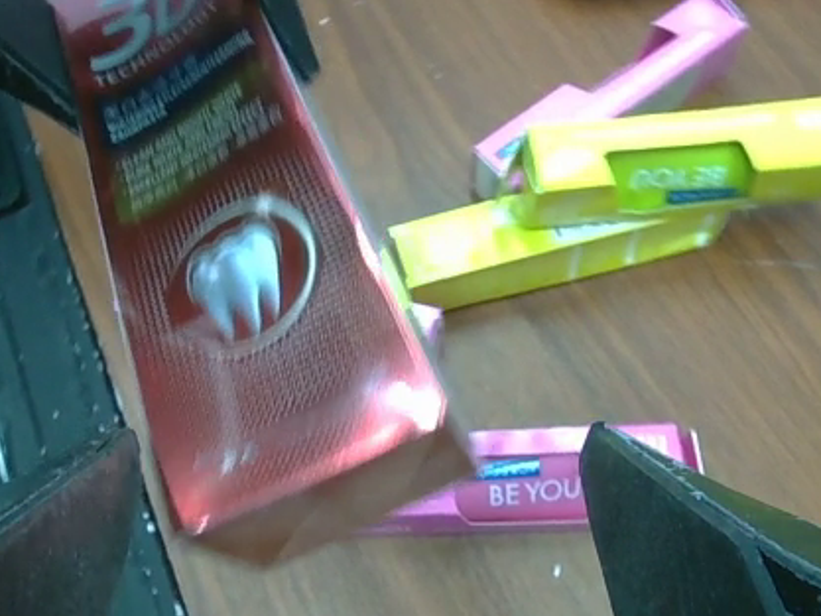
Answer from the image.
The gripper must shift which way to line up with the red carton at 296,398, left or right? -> left
